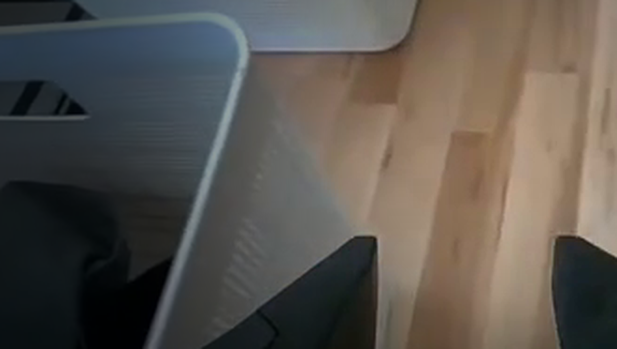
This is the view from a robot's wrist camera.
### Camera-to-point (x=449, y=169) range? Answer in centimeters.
About 39.0 cm

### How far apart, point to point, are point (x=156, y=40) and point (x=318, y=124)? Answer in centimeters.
About 24.0 cm

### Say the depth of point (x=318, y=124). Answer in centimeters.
About 45.1 cm

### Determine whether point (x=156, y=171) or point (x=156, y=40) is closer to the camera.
Point (x=156, y=40)

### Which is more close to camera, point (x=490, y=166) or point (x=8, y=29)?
Point (x=8, y=29)

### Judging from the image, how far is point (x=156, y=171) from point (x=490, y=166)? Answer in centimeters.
About 20.2 cm

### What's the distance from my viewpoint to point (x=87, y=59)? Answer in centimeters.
About 24.2 cm

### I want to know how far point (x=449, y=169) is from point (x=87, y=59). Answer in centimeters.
About 23.2 cm

